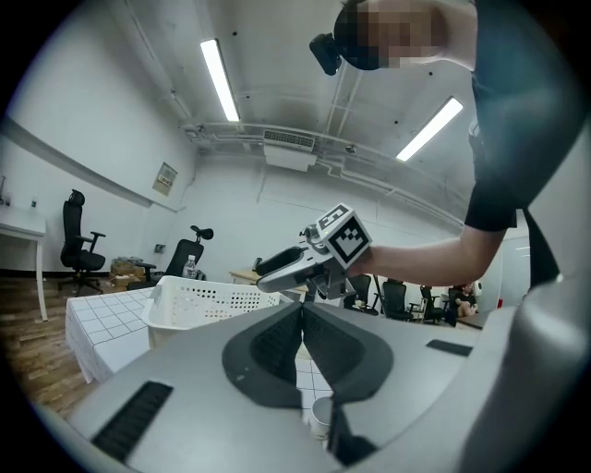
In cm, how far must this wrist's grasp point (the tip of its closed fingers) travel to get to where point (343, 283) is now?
16.3

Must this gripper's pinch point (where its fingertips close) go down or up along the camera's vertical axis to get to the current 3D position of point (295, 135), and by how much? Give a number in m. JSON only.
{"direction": "up", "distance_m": 1.740}

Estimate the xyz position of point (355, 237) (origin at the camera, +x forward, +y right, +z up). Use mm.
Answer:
(196, 87, -3)

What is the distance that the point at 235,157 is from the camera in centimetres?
285.4

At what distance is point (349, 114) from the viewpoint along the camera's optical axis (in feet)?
6.04

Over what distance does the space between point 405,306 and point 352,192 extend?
290.9 centimetres

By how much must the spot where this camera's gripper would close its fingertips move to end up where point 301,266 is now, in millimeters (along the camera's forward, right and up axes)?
(99, -1, 7)

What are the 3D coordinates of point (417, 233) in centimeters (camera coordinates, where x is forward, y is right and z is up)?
(284.9, 301.7, 7.3)

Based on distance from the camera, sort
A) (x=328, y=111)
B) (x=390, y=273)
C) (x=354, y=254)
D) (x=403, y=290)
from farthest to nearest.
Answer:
(x=403, y=290) > (x=328, y=111) > (x=390, y=273) > (x=354, y=254)

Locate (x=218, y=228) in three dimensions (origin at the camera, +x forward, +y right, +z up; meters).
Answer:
(2.616, -1.605, 0.154)

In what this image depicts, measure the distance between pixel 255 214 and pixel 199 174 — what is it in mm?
1806

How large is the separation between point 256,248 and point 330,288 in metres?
2.53

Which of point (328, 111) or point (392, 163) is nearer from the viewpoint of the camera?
point (328, 111)

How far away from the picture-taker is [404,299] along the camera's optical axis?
2369mm

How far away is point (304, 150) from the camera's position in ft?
7.43

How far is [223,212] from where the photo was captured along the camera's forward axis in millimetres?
2671

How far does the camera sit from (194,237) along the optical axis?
2.54 m

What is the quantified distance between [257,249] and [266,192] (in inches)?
46.84

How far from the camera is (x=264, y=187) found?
109.97 inches

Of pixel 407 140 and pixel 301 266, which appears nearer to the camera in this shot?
pixel 301 266

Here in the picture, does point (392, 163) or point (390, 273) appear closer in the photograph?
point (390, 273)

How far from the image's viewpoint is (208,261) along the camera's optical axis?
2.51 meters

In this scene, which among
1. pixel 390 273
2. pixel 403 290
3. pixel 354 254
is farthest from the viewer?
pixel 403 290

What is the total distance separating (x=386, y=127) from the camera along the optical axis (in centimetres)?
186.1

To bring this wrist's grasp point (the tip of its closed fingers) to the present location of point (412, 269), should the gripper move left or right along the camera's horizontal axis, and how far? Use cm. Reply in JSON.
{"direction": "right", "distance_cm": 20.2}

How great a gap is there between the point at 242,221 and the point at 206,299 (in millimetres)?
2504

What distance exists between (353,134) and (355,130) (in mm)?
97
